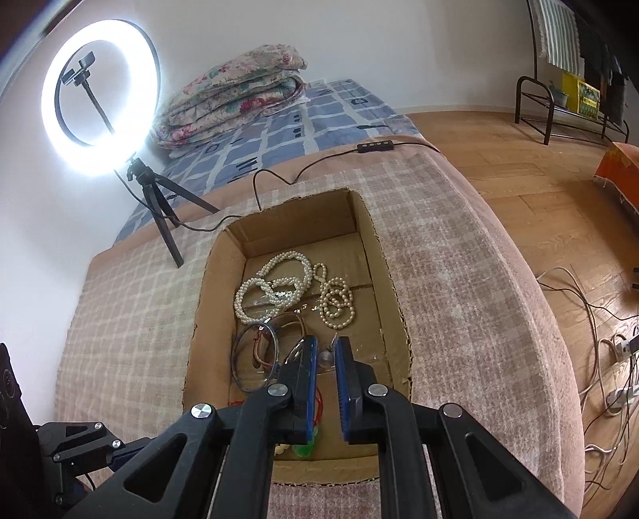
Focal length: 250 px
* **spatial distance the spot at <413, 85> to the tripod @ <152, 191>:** 158 cm
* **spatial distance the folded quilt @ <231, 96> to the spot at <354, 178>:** 84 cm
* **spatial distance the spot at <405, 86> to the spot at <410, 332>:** 161 cm
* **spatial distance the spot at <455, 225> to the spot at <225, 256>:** 28 cm
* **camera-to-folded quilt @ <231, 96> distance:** 77 cm
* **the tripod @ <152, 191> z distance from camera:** 33 cm
